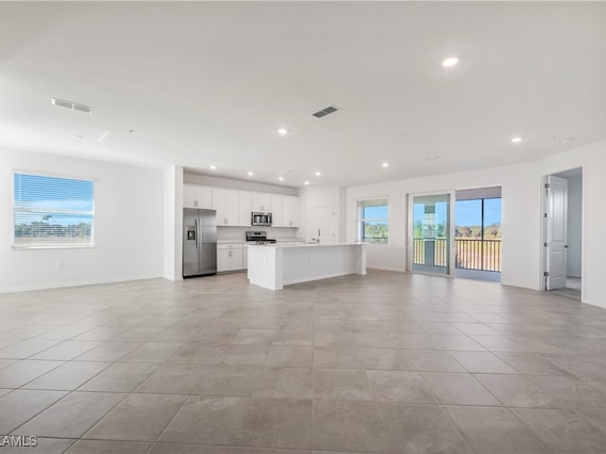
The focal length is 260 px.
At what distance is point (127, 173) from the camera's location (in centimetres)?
628

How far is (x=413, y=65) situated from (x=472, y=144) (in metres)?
2.88

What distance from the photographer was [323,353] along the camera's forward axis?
101 inches

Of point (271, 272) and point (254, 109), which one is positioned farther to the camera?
point (271, 272)

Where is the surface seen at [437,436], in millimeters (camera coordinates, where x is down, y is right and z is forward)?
(1215, 782, 1528)

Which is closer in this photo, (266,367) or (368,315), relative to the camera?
(266,367)

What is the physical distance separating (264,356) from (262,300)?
204cm

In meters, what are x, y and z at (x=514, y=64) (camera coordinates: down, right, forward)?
(-1.40, 1.82, 2.25)

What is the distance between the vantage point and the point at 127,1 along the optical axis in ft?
5.57

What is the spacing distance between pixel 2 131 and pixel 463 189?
9.10m

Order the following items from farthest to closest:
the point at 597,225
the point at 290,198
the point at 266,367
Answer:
the point at 290,198
the point at 597,225
the point at 266,367

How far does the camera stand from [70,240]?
18.6 ft

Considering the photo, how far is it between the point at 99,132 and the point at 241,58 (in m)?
3.21

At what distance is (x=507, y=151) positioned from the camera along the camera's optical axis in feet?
16.0

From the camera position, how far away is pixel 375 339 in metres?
2.89

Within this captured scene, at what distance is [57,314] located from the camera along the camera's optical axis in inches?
147

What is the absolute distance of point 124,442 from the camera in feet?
4.88

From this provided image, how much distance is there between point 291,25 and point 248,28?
1.04ft

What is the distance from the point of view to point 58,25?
192cm

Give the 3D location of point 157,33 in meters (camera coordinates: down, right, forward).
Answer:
(-1.42, -1.07, 1.95)

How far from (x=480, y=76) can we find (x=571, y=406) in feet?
8.88

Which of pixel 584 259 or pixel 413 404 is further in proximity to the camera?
pixel 584 259

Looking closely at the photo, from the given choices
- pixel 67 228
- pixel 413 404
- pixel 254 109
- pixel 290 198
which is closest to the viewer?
pixel 413 404
